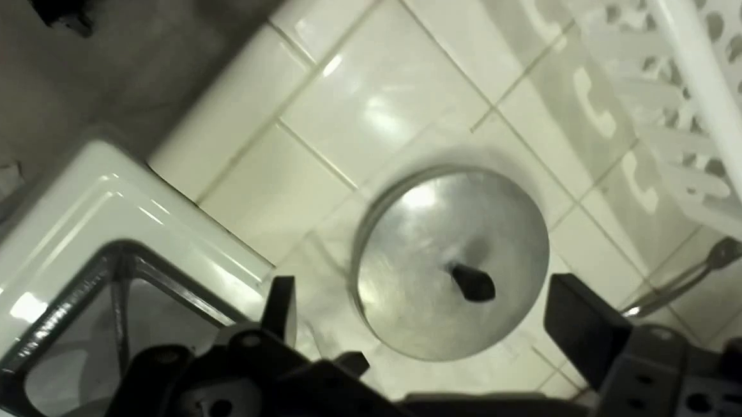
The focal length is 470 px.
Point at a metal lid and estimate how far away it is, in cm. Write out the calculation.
Pixel: (442, 217)
Opposite edges: (435, 361), (463, 166)
Size in the image = √((463 - 435)² + (361 - 166)²) = 197 px
Real size ≈ 15.1 cm
Depth = focal length · real size / size in the image = 470 · 15.1 / 197 = 36.0 cm
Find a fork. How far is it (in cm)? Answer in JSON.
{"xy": [668, 294], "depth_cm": 42.0}
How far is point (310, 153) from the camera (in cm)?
32.6
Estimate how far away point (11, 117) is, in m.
1.14
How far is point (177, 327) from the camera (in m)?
0.35
